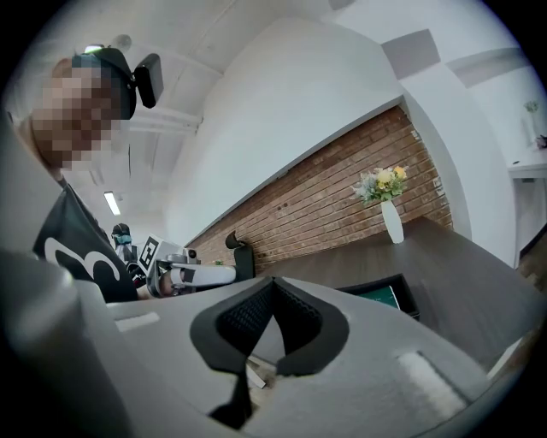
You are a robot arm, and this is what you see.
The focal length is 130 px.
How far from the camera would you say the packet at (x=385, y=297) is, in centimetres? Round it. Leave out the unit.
22
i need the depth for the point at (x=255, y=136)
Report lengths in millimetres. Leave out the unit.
917
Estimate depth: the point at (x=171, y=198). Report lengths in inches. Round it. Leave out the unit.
100
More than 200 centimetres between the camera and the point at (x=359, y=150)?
no
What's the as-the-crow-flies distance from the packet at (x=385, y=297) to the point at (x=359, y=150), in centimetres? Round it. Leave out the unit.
79
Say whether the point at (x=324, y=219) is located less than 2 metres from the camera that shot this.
yes
